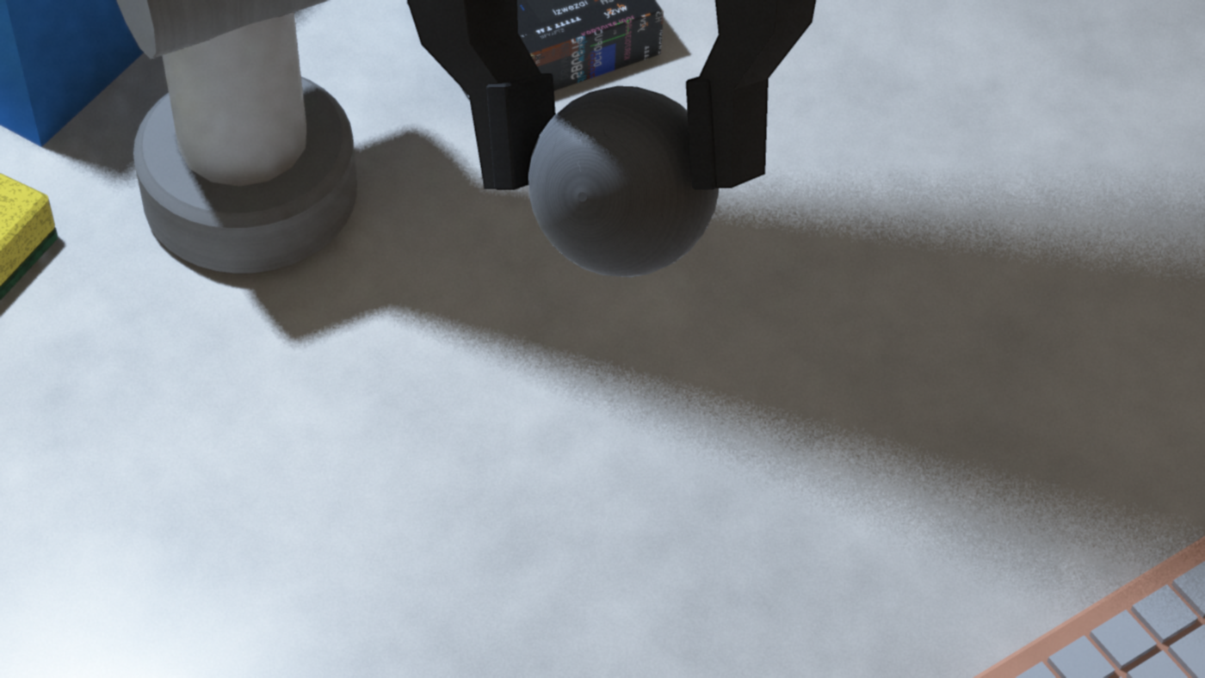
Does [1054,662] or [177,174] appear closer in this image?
[1054,662]

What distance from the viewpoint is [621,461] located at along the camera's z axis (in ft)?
2.744

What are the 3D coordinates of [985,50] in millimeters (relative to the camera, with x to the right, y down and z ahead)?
(164, -124, 973)

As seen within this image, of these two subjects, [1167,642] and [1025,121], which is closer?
[1167,642]

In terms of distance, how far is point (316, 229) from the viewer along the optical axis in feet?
2.880

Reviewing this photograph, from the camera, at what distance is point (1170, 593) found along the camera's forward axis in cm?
78.9

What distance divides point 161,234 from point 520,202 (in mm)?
142

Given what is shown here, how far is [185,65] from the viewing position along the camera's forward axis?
0.821m

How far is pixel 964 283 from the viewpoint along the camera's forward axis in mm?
893

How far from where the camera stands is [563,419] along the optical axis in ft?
2.780

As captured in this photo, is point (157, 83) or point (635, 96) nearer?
point (635, 96)

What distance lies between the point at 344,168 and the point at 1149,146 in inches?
13.11

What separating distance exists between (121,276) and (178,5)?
0.488 feet

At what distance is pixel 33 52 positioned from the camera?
2.913ft

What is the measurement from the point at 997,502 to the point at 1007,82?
8.49 inches

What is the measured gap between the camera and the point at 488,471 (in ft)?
2.729

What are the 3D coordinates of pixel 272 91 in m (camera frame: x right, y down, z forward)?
(-0.122, -0.091, 0.836)
